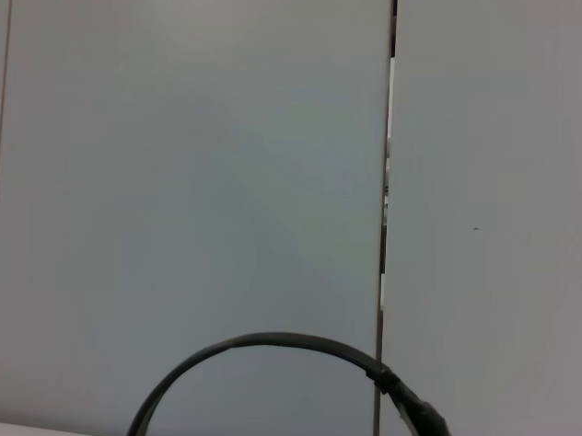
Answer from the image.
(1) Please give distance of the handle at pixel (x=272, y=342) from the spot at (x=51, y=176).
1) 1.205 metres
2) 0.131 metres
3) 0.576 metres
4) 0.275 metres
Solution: 4
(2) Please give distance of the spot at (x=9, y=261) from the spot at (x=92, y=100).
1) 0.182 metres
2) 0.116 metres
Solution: 1
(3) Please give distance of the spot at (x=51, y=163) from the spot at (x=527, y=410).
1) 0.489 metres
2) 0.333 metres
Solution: 1
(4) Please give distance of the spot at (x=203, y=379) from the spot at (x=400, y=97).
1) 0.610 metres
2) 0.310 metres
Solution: 2
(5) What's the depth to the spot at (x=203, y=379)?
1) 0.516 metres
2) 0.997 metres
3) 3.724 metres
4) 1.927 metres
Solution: 1
